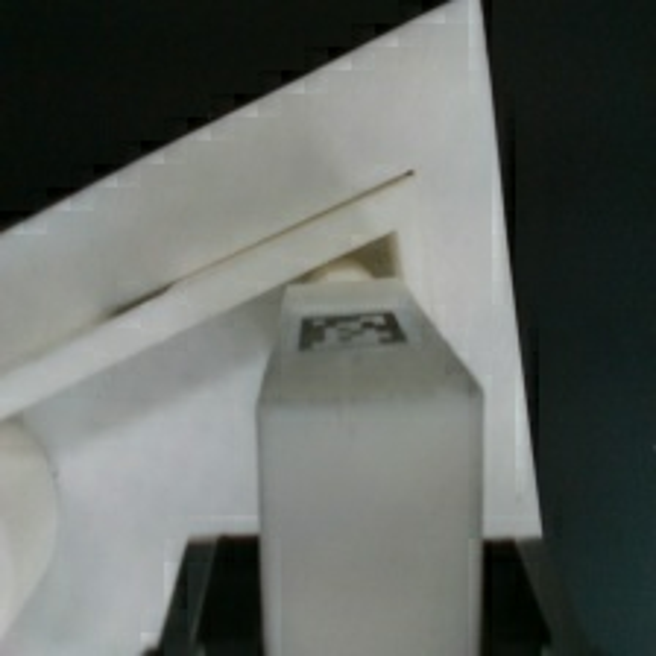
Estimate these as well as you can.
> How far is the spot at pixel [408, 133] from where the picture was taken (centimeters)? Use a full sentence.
The camera is separated from the spot at pixel [408, 133] by 11.7 centimeters.
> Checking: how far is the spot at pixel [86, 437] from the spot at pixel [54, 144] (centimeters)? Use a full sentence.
The direct distance between the spot at pixel [86, 437] and the spot at pixel [54, 144] works out to 5.9 centimeters.
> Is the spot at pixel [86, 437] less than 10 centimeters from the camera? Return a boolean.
False
